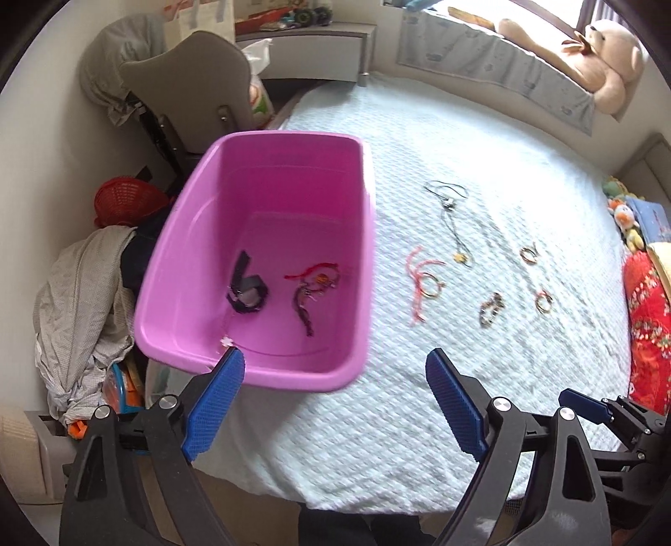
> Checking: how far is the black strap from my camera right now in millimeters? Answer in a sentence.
The distance from the camera to the black strap comes out to 369 mm.
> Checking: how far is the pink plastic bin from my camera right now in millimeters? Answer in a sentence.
The distance from the camera to the pink plastic bin comes out to 309 mm.
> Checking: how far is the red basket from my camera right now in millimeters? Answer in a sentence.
The distance from the camera to the red basket comes out to 657 mm.
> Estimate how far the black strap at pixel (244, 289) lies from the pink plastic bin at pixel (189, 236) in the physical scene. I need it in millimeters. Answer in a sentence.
The distance separating the pink plastic bin and the black strap is roughly 115 mm.
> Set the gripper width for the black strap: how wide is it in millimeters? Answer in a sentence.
Measured across, the black strap comes to 59 mm.
